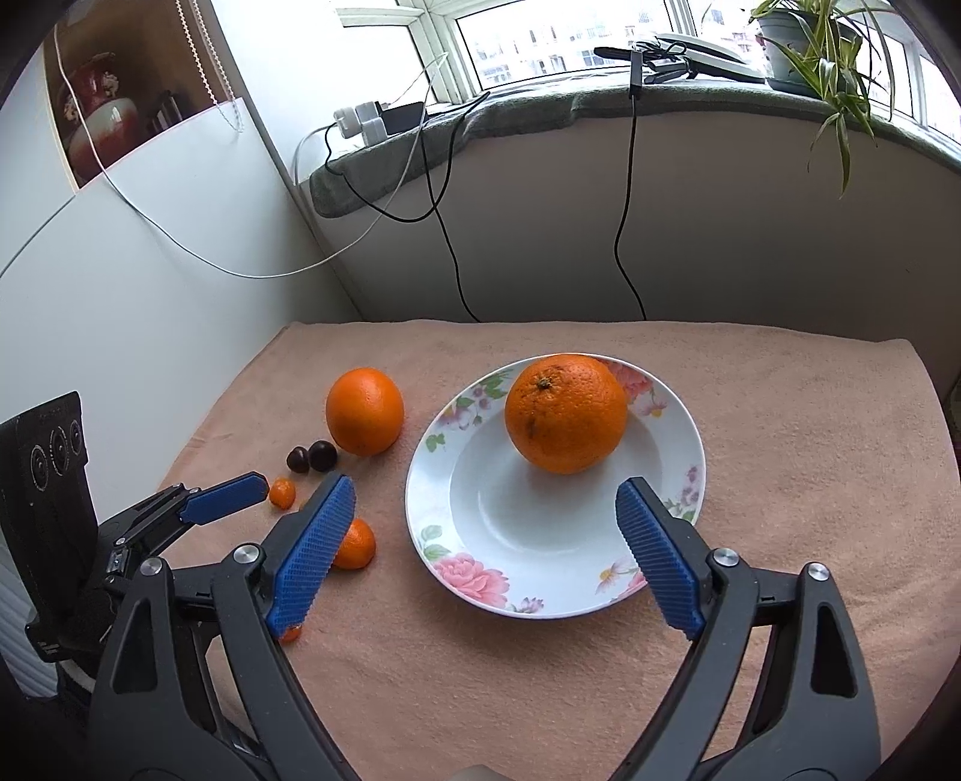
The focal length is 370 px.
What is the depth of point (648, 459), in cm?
20.4
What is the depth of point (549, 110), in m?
0.31
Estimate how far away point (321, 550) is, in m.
0.08
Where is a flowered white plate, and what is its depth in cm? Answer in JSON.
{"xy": [522, 540], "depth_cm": 20.4}
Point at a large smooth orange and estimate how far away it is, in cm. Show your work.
Position in the image: (565, 408)
Endpoints: (515, 445), (615, 379)
Apparent size = √((615 - 515)² + (445 - 379)²) = 120 px
Real size ≈ 6.9 cm
Depth = focal length × real size / apparent size = 370 × 6.9 / 120 = 21.3 cm
